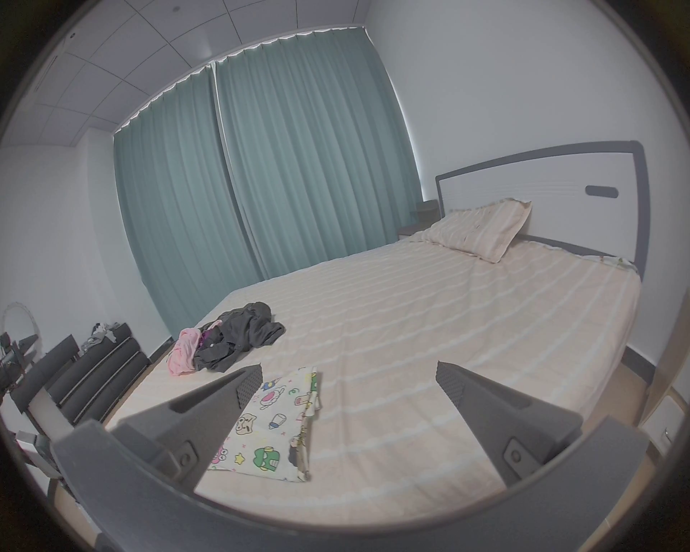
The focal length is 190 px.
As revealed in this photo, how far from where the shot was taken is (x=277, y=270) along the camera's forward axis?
68.51 inches

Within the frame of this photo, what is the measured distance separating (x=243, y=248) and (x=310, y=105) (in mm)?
1498

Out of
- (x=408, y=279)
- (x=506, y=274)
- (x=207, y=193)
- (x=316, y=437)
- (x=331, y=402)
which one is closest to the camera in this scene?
(x=316, y=437)

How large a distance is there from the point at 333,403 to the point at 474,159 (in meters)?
1.465

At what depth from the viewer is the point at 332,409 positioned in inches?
12.11

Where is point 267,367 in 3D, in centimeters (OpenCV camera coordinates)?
(-21.5, 25.6, 46.8)

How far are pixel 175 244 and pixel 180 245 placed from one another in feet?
0.231

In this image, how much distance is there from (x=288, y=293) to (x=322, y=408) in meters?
0.776

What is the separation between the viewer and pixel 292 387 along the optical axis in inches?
13.60

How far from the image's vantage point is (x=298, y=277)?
1.282 metres

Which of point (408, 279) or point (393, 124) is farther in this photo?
point (393, 124)

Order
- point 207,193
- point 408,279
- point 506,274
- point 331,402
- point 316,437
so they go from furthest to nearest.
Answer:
1. point 207,193
2. point 408,279
3. point 506,274
4. point 331,402
5. point 316,437

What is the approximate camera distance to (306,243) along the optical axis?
171.0 cm

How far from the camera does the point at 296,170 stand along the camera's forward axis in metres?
1.503

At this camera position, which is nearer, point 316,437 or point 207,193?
point 316,437

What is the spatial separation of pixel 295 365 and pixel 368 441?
0.279m

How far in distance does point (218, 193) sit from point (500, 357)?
6.914 ft

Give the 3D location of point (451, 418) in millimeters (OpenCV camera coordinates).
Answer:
(168, 223, 221)

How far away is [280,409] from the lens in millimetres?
298

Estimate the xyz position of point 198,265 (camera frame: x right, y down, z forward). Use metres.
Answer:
(-1.489, -0.107, 1.604)

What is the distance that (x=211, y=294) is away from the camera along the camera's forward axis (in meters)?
1.706

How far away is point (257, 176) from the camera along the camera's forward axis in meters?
1.463

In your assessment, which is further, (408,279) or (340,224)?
(340,224)
